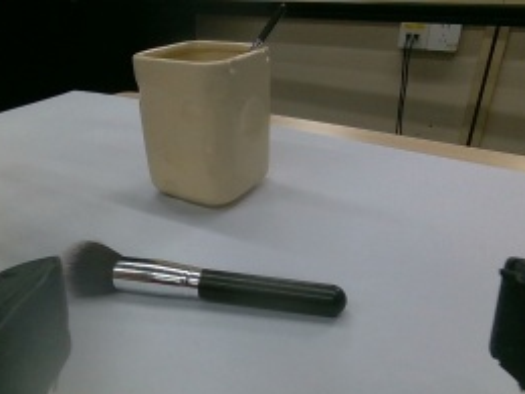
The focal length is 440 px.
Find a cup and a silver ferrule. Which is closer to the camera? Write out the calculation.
Cup: at (202, 77), depth ≈ 28.7 cm
Silver ferrule: at (156, 277), depth ≈ 25.0 cm
Compare the depths: 25.0 < 28.7
Answer: silver ferrule
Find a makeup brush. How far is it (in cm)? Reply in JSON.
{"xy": [101, 273], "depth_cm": 25.6}
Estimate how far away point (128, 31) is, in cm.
108.2
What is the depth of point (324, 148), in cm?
44.3
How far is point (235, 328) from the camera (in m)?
0.235
